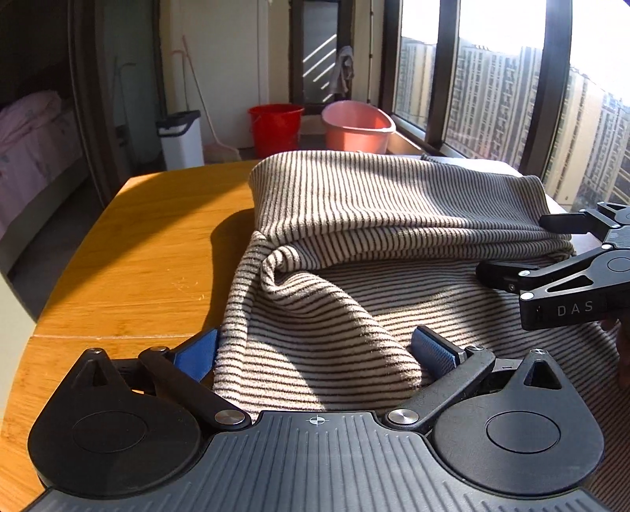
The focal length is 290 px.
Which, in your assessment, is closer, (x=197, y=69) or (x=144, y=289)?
(x=144, y=289)

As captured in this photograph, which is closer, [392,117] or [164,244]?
[164,244]

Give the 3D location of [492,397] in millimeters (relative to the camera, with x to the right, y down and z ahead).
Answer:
(45, 35, 62)

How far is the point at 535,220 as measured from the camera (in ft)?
0.73

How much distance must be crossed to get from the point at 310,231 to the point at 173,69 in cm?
190.3

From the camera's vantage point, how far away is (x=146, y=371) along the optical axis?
0.272ft

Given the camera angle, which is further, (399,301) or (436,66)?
(436,66)

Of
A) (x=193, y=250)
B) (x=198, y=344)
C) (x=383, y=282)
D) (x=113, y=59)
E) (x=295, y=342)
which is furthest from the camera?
(x=113, y=59)

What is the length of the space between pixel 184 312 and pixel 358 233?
0.12 m

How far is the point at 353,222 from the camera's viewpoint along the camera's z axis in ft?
0.55

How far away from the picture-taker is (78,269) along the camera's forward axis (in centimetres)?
19.9

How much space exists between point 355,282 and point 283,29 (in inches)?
77.73

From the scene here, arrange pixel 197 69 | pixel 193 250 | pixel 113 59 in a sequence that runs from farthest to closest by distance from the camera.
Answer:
1. pixel 197 69
2. pixel 113 59
3. pixel 193 250

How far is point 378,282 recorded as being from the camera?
177 mm

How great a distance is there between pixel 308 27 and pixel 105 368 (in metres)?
2.10

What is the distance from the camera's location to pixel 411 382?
11.3 centimetres

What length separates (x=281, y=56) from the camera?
1.56 meters

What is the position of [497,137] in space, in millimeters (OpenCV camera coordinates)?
(754, -530, 997)

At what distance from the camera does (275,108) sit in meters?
1.69

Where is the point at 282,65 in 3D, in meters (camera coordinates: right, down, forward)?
(-0.232, -1.283, 1.605)

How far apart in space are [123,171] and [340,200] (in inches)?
49.57

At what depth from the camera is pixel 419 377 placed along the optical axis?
11.4 cm

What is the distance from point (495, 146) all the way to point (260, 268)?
1.27 m
